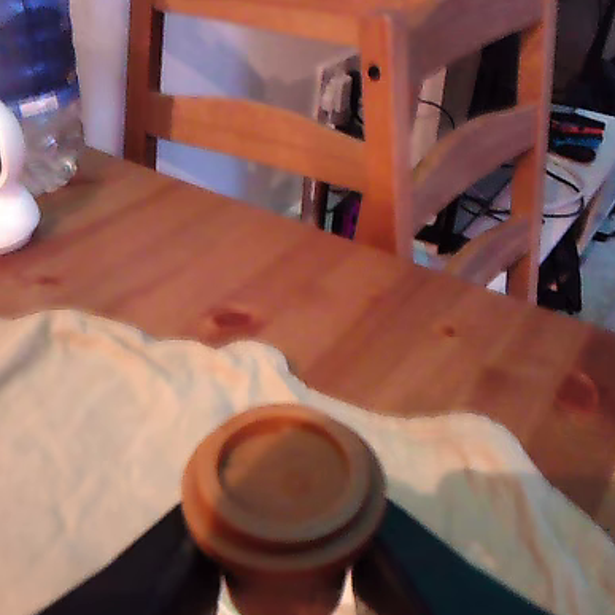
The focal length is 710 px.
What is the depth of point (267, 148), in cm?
76.7
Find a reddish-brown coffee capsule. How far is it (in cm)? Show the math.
Location: (285, 488)
Opposite edges: (186, 467), (355, 555)
Size in pixels = √((355 − 186)² + (555 − 467)²) = 191 px
Actual size ≈ 2.7 cm
Distance from the camera = focal length × actual size ÷ size in pixels = 710 × 2.7 ÷ 191 = 10.0 cm
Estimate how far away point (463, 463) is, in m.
0.380
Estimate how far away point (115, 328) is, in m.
0.458
